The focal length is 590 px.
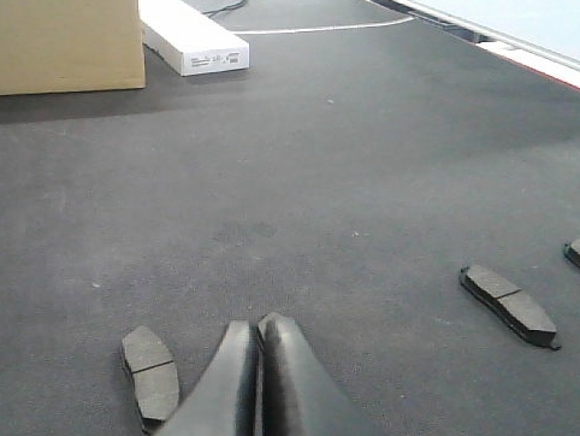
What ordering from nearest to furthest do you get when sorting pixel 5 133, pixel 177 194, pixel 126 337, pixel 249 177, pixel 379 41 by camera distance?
pixel 126 337 < pixel 177 194 < pixel 249 177 < pixel 5 133 < pixel 379 41

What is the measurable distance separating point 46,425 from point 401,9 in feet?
5.083

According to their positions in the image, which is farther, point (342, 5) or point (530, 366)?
point (342, 5)

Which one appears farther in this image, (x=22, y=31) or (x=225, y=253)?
(x=22, y=31)

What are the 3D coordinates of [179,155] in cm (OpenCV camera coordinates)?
(-14.8, -8.3, 79.1)

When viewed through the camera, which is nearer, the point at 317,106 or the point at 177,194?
the point at 177,194

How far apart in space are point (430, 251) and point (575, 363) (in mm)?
174

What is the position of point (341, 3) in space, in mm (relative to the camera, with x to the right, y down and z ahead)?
(144, -611, 1700)

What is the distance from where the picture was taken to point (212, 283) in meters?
0.558

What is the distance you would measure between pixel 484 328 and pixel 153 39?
35.93 inches

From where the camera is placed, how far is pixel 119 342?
0.484m

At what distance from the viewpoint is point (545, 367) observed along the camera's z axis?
49.0cm

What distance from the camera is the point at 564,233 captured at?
2.200 ft

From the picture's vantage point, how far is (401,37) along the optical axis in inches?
54.22

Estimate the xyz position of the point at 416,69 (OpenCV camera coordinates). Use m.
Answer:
(0.247, -0.291, 1.177)

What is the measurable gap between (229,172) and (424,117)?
1.210 feet

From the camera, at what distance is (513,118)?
38.21 inches

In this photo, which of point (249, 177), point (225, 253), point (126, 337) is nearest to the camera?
point (126, 337)

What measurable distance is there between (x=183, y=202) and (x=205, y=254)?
0.361 feet

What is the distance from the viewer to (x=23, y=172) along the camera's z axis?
72.9 centimetres

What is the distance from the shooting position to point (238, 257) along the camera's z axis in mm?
597

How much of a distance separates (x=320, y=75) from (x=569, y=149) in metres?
0.456

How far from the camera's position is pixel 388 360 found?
1.594ft
